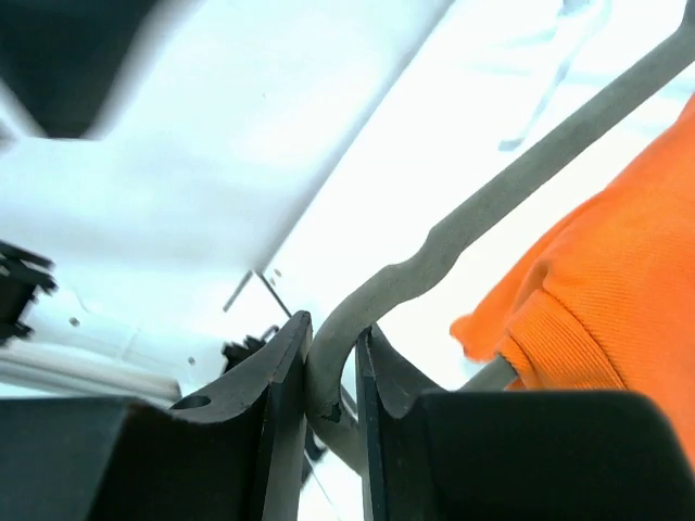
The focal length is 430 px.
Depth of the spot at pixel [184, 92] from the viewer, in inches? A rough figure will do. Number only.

25

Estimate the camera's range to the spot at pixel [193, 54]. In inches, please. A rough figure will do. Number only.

25

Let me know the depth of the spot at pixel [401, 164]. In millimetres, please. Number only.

661

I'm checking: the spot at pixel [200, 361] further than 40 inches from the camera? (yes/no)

no

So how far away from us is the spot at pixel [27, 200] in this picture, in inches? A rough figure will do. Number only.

24

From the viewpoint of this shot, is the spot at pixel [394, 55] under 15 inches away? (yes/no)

no

